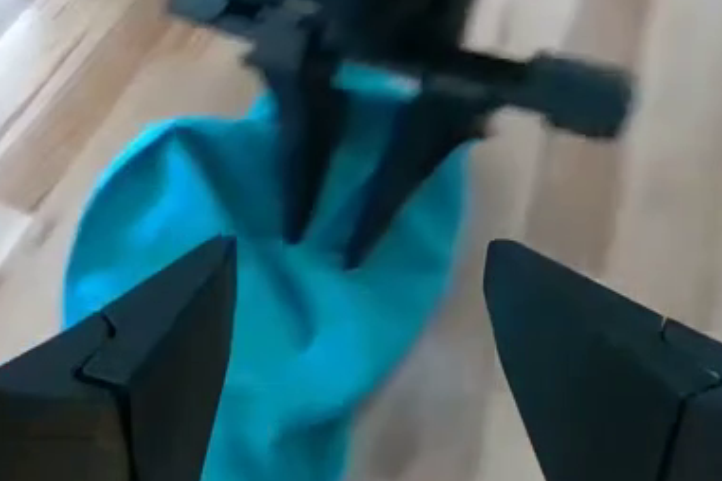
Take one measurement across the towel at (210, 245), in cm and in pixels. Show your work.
True size ≈ 14.6 cm
Edges: (99, 185), (406, 351)
Apparent size = √((406 − 99)² + (351 − 185)²) = 349 px
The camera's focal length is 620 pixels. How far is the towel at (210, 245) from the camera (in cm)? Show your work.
Distance from the camera = focal length × true size ÷ apparent size = 620 × 14.6 ÷ 349 = 25.9 cm
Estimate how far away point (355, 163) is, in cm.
27.0
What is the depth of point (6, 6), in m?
0.374
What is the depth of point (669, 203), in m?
0.304
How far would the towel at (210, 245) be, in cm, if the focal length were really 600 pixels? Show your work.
Distance from the camera = focal length × true size ÷ apparent size = 600 × 14.6 ÷ 349 = 25.1 cm
